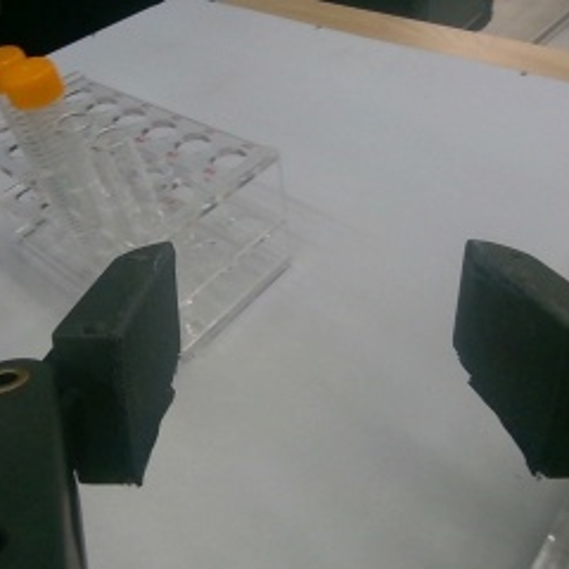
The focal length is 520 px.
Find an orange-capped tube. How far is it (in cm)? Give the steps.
Pixel: (32, 81)
Edges: (7, 96), (56, 72)
Size in pixels = sqrt((56 - 7)**2 + (96 - 72)**2) = 55 px
Physical size ~ 2.0 cm
Depth = focal length * physical size / size in pixels = 520 * 2.0 / 55 = 18.9 cm
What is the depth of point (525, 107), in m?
0.367
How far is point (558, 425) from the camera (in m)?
0.076
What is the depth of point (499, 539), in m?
0.179
